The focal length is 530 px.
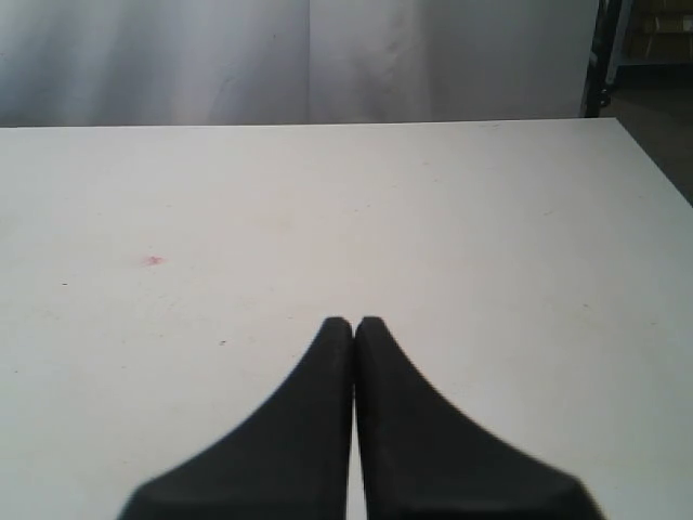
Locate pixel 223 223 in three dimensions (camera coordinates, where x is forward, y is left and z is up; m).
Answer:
(0.498, 0.113, 0.013)

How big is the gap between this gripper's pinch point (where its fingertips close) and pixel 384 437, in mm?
51

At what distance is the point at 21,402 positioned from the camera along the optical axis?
13.14 inches

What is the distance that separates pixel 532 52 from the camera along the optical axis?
0.81 m

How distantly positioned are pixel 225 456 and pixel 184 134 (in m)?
0.66

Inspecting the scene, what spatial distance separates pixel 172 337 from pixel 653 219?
0.42 m

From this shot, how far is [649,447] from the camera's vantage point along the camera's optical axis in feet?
0.97

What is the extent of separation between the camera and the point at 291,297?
409 mm

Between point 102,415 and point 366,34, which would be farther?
point 366,34

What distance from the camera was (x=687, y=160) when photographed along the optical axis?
7.062ft

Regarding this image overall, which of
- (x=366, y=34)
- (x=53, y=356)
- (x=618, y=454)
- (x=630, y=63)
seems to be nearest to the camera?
(x=618, y=454)

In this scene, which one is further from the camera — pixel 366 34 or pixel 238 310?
pixel 366 34

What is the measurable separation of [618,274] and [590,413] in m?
0.14

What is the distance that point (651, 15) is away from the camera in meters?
2.62

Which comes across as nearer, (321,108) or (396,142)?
(396,142)

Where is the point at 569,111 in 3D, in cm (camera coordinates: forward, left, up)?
(85.8, -35.7, 20.2)

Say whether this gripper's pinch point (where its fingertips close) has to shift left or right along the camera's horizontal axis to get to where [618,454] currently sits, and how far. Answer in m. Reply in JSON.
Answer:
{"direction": "right", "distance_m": 0.147}

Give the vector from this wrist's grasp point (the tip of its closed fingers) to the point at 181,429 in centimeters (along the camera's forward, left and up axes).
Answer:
(19.4, 9.7, -7.8)

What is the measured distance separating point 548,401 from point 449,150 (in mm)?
352

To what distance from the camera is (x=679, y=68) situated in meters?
2.92

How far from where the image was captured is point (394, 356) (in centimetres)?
9.6

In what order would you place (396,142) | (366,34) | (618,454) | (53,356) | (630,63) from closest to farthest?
(618,454), (53,356), (396,142), (366,34), (630,63)

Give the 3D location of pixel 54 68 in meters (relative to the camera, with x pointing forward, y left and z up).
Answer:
(0.809, 0.436, 0.253)

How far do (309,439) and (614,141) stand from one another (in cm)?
64.0

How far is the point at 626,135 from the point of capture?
2.042 ft

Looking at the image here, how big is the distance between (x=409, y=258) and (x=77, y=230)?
30.5 centimetres

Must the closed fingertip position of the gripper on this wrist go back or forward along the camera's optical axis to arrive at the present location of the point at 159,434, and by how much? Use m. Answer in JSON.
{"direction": "forward", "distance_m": 0.192}
